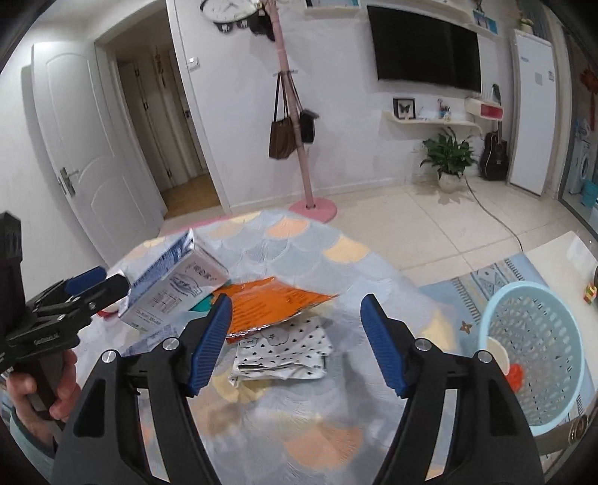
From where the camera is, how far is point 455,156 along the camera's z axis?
1.390 metres

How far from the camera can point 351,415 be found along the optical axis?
0.141 metres

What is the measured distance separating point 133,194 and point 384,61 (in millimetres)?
2305

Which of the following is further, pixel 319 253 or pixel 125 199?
pixel 125 199

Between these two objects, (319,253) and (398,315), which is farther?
(319,253)

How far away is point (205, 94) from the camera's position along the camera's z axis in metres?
1.286

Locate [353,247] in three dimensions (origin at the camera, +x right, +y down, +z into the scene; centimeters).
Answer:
(6.7, 0.5, 27.8)

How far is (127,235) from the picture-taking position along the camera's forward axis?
1.479 m

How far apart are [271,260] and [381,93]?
66.77 inches

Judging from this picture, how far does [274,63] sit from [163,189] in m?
2.548

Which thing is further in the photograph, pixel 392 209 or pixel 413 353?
pixel 392 209

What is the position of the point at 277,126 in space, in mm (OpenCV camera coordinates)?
(-126, -678, 1205)

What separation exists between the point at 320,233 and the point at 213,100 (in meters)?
1.559

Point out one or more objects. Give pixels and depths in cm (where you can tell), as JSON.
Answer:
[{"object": "orange wrapper", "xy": [273, 304], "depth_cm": 17.4}, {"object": "bench", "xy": [299, 429], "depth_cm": 13.9}, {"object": "basket", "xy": [535, 358]}]

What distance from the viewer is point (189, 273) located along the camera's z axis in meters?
0.195

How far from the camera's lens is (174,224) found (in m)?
2.055

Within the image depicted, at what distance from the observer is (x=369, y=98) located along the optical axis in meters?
1.392

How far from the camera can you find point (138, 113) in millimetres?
2192
